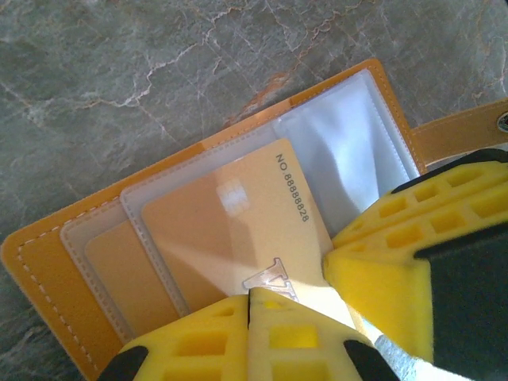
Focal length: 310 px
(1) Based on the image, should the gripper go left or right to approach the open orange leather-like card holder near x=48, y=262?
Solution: left
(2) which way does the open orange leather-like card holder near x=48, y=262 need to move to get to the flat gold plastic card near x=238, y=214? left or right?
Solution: right
